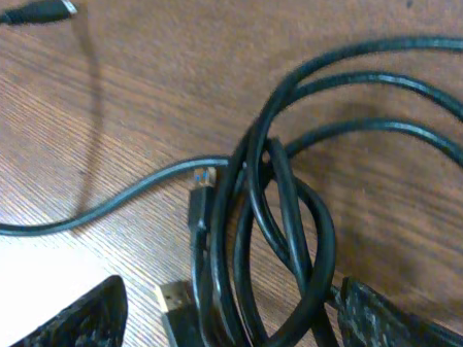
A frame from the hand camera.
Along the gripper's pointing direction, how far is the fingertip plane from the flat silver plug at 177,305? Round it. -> 4 centimeters
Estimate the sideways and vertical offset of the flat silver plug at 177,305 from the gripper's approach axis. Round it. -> left: 2 centimeters, down: 5 centimeters
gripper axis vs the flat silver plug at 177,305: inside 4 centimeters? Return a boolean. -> false
